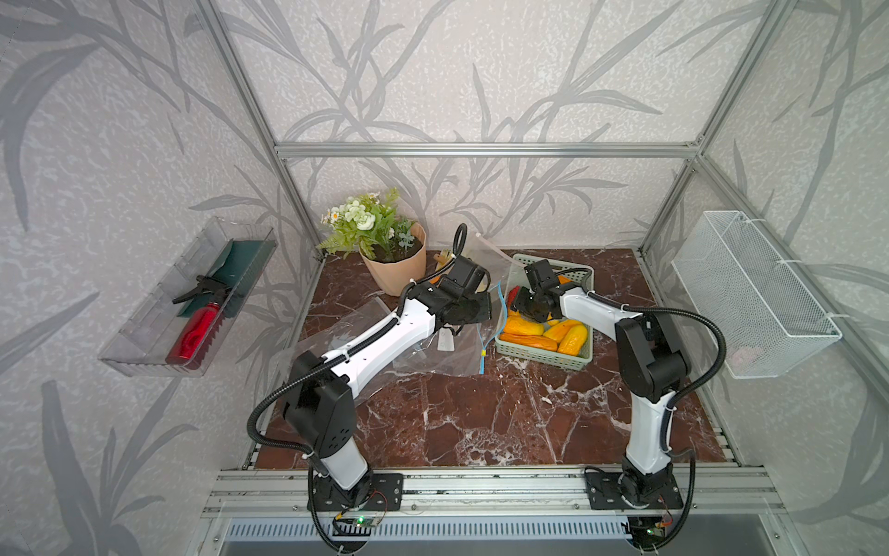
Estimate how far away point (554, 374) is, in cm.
93.3
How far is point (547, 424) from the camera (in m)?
0.85
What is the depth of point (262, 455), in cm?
80.7
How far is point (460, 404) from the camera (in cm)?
88.0
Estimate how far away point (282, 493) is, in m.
0.76
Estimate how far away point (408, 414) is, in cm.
86.5
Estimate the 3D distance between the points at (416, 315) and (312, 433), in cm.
21.5
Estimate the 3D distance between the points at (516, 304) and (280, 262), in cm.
72.1
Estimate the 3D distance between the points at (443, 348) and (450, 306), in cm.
33.6
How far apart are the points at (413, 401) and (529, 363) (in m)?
0.33
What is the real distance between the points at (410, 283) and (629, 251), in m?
0.93
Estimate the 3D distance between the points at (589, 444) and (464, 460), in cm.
30.3
